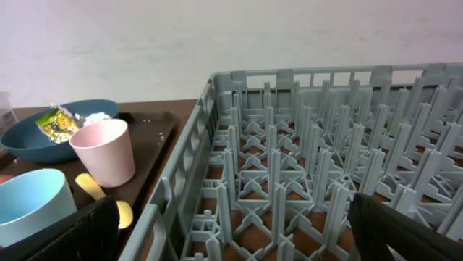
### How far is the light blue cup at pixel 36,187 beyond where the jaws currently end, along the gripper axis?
Around 14.2 centimetres.

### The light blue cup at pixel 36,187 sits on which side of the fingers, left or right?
Left.

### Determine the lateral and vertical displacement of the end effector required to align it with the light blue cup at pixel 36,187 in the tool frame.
Left: 22.2 centimetres; down: 10.0 centimetres.

